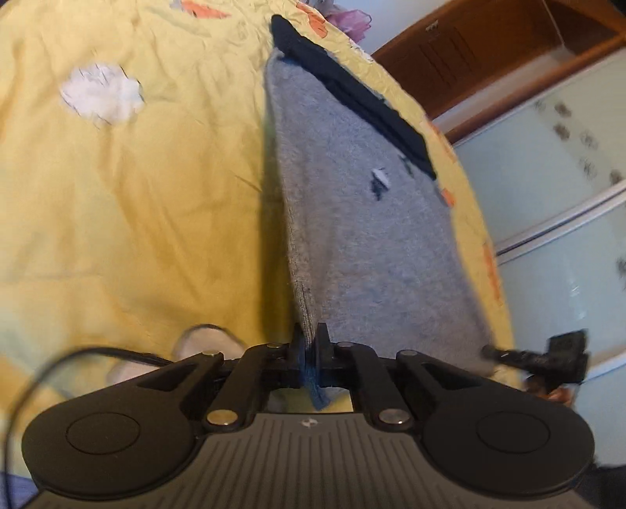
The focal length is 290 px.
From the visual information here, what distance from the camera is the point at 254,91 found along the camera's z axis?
25.8cm

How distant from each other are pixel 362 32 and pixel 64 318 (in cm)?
238.3

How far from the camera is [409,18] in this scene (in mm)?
1665

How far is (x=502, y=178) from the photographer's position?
1173 mm

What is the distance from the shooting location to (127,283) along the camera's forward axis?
0.421 feet

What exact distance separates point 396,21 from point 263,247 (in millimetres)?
2562

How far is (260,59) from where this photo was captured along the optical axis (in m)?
0.29

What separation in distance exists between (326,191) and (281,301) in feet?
0.41

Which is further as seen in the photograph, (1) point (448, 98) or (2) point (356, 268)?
(1) point (448, 98)

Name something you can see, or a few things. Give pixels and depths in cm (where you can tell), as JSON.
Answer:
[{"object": "small grey knit garment", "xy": [363, 234], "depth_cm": 28.1}, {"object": "dark navy band", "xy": [352, 93]}, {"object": "black cable", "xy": [58, 360]}, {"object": "wooden door", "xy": [488, 51], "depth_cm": 171.1}, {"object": "yellow bedspread", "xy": [137, 195], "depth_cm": 14.6}]

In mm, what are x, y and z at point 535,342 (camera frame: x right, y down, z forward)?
(881, 318, 842)

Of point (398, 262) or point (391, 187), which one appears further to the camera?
point (391, 187)

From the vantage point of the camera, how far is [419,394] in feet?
0.24

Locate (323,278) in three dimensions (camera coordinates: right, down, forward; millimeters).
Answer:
(12, 14, 218)

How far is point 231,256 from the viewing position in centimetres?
17.9

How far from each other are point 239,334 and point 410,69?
272.3 cm

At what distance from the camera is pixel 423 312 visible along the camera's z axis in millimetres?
305

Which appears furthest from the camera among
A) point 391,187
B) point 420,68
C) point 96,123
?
point 420,68
